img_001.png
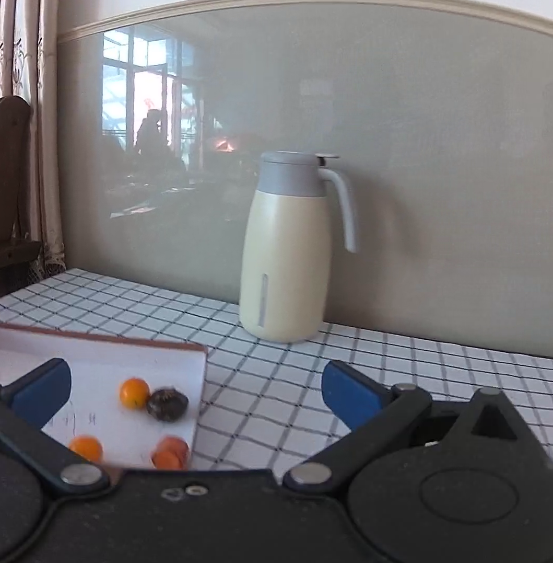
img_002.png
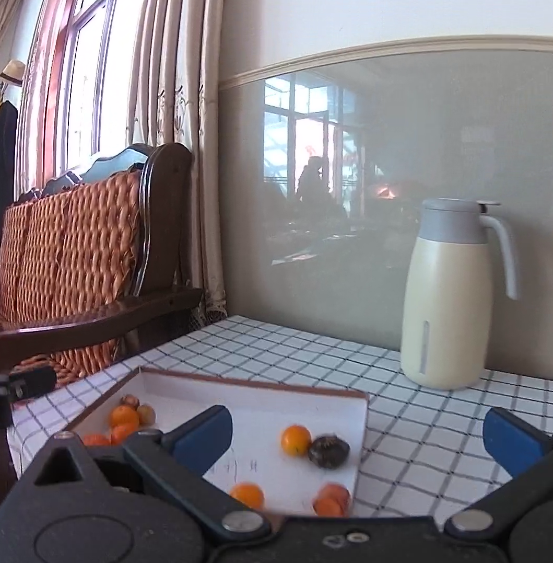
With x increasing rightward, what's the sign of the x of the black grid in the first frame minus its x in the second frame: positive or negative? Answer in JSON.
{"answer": "negative"}
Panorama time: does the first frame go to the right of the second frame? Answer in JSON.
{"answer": "yes"}
